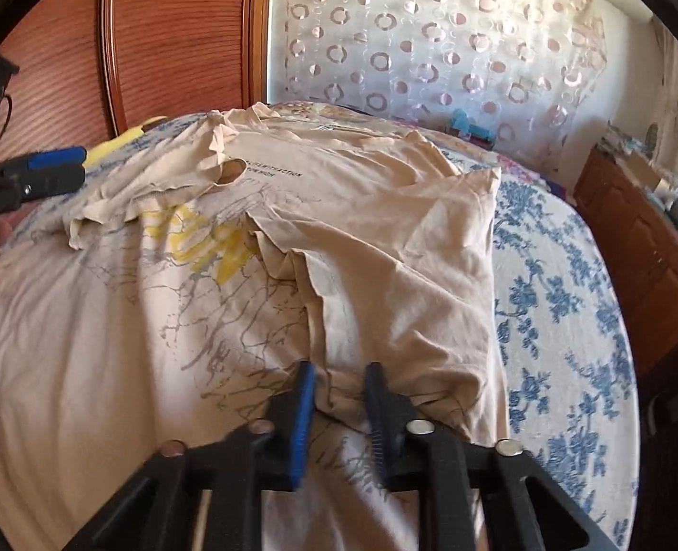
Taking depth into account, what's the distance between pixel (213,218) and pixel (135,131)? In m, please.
about 0.556 m

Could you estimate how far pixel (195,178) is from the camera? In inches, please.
about 9.4 in

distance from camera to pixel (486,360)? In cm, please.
about 11.5 cm

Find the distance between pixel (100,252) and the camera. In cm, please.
about 17.7 cm

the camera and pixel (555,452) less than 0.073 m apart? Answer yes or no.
no

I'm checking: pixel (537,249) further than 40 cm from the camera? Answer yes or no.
no

